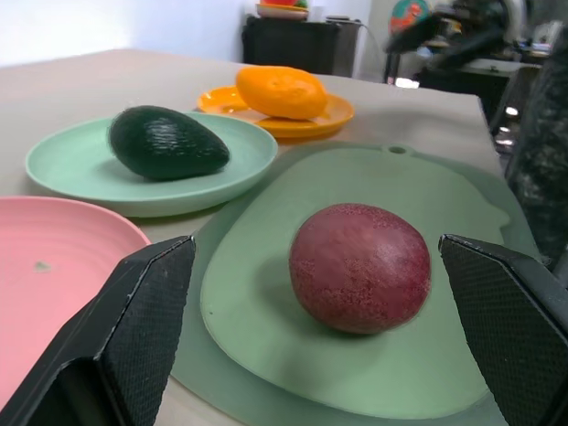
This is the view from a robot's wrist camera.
- Hey, which is nearer the camera, the point at (x=266, y=194) or the point at (x=482, y=154)?
- It's the point at (x=266, y=194).
- distance from camera to the point at (x=6, y=314)?
- Approximately 0.167 m.
- Compare the depth of the point at (x=176, y=211) and the point at (x=37, y=294); which is closer to the camera?
- The point at (x=37, y=294) is closest.
- Looking at this photo, what's the depth of the point at (x=355, y=309)?
- The camera is 0.149 m from the point at (x=355, y=309).
- What's the depth to the point at (x=251, y=229)?
- Roughly 0.237 m from the viewpoint.
- Find the real distance, not the image one, between the point at (x=37, y=294) and the point at (x=251, y=229).
- I'd say 0.121 m.
